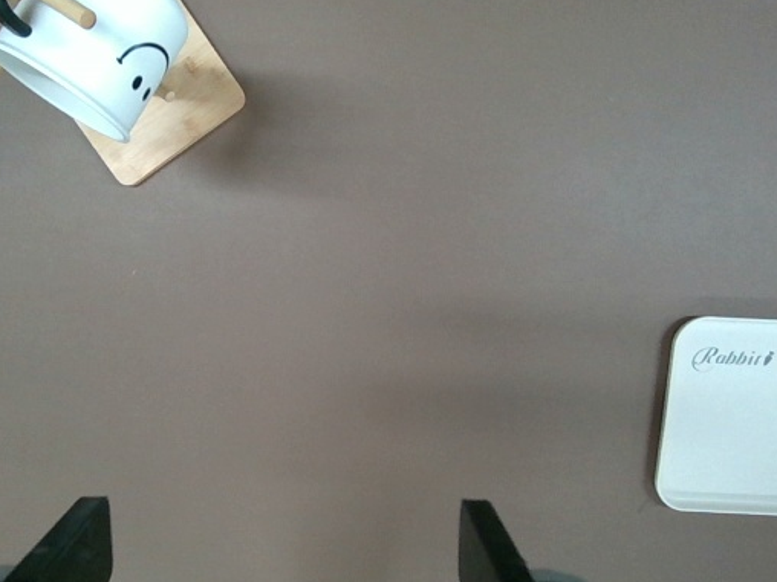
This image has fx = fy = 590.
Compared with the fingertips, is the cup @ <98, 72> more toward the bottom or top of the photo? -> top
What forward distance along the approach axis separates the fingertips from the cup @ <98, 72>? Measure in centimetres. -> 19.0 centimetres
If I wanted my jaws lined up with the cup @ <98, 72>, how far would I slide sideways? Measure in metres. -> 0.119 metres to the left
